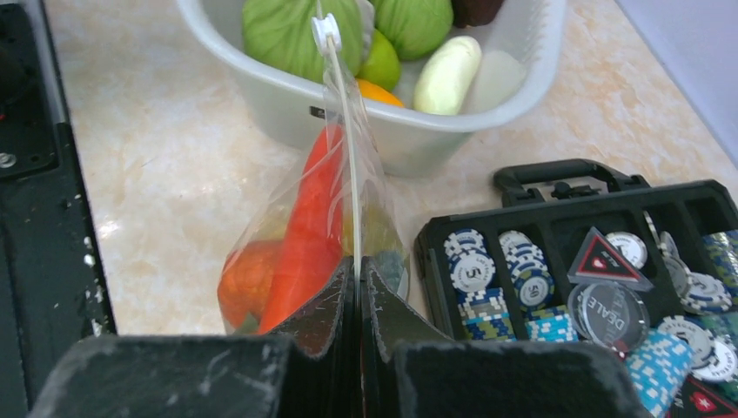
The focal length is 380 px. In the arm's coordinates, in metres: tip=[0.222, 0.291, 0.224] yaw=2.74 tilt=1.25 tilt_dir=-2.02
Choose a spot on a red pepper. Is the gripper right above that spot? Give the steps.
Red pepper: at (311, 254)
Spot straight below the gripper: (327, 317)
Offset right in the image ~ -0.019 m
Offset up in the image ~ 0.006 m
Image right, in the arm's axes = (cos(yaw), sin(yaw)) = (cos(2.74), sin(2.74)) = (-0.920, 0.391)
Image up, in the arm's axes = (-sin(yaw), cos(yaw)) = (-0.391, -0.920)
Move = offset right * image right + offset up * image up = -0.019 * (-0.920, 0.391) + 0.006 * (-0.391, -0.920) = (0.015, -0.013) m
New position = tip + move = (0.222, 0.291) + (0.015, -0.013) = (0.237, 0.278) m
Distance to move = sqrt(0.015**2 + (-0.013)**2) = 0.01985 m
Lined up (within 0.02 m)? 0.01985 < 0.02, so yes
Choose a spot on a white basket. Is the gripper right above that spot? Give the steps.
White basket: at (419, 137)
Spot straight below the gripper: (327, 317)
Offset right in the image ~ 0.056 m
Offset up in the image ~ 0.122 m
Image right, in the arm's axes = (cos(yaw), sin(yaw)) = (cos(2.74), sin(2.74)) = (-0.920, 0.391)
Image up, in the arm's axes = (-sin(yaw), cos(yaw)) = (-0.391, -0.920)
Move = offset right * image right + offset up * image up = 0.056 * (-0.920, 0.391) + 0.122 * (-0.391, -0.920) = (-0.099, -0.090) m
New position = tip + move = (0.222, 0.291) + (-0.099, -0.090) = (0.123, 0.201) m
Distance to move = sqrt((-0.099)**2 + (-0.090)**2) = 0.134 m
Lined up (within 0.02 m)? 0.134 >= 0.02, so no
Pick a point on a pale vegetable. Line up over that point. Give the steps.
Pale vegetable: at (452, 65)
Spot straight below the gripper: (327, 317)
Offset right in the image ~ 0.111 m
Offset up in the image ~ 0.244 m
Image right, in the arm's axes = (cos(yaw), sin(yaw)) = (cos(2.74), sin(2.74)) = (-0.920, 0.391)
Image up, in the arm's axes = (-sin(yaw), cos(yaw)) = (-0.391, -0.920)
Move = offset right * image right + offset up * image up = 0.111 * (-0.920, 0.391) + 0.244 * (-0.391, -0.920) = (-0.198, -0.181) m
New position = tip + move = (0.222, 0.291) + (-0.198, -0.181) = (0.024, 0.110) m
Distance to move = sqrt((-0.198)**2 + (-0.181)**2) = 0.268 m
Lined up before the move (within 0.02 m)? 0.268 >= 0.02, so no
